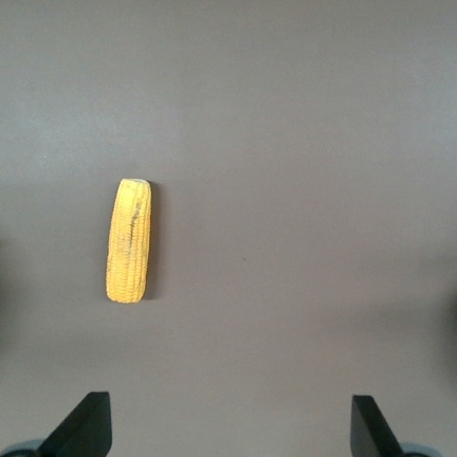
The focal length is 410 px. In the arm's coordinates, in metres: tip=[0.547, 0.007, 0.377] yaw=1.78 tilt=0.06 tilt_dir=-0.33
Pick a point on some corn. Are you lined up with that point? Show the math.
Corn: pixel (130, 219)
Going straight down, the gripper lands at: (258, 253)
Gap right in the image ≈ -0.151 m
Gap up in the image ≈ 0.051 m
Image right, in the arm's axes = (cos(yaw), sin(yaw)) = (cos(1.78), sin(1.78)) = (-0.208, 0.978)
Image up, in the arm's axes = (-sin(yaw), cos(yaw)) = (-0.978, -0.208)
Move = gap right × image right + gap up × image up = -0.151 × (-0.208, 0.978) + 0.051 × (-0.978, -0.208) = (-0.018, -0.158) m
Goal = tip + move = (0.547, 0.007) + (-0.018, -0.158) = (0.529, -0.151) m
Length of the move = √((-0.018)² + (-0.158)²) = 0.159 m
Lined up (within 0.02 m)? 0.159 ≥ 0.02, so no
